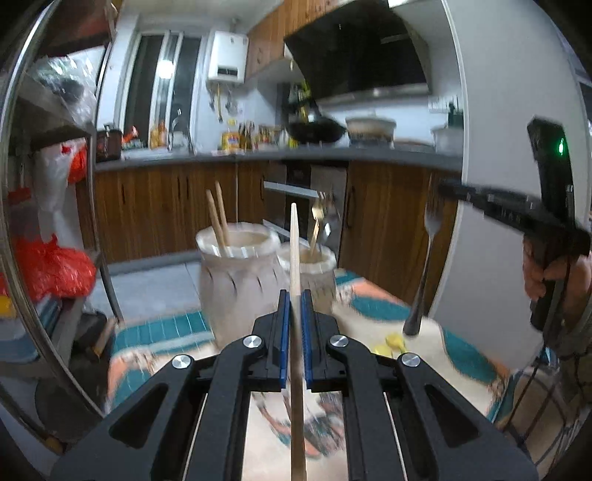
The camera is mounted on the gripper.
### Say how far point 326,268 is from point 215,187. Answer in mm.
1473 mm

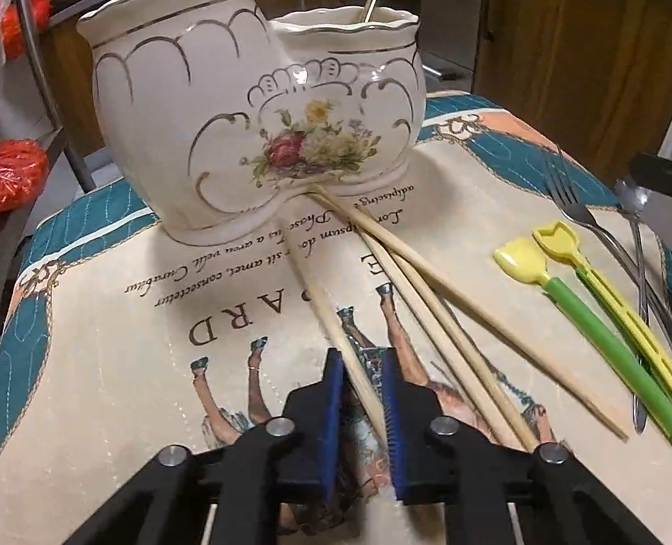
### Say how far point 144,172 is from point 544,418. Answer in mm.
192 mm

